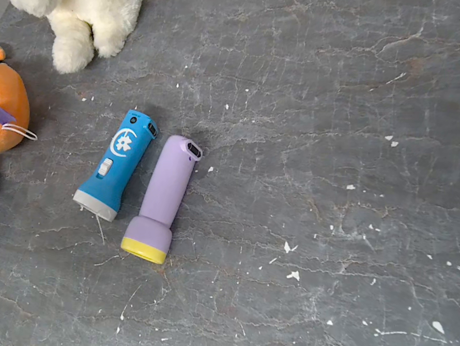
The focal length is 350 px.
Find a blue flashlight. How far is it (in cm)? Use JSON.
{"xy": [99, 194], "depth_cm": 35.5}
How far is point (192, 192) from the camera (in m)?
0.36
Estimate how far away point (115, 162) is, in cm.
37.0
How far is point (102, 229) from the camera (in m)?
0.39
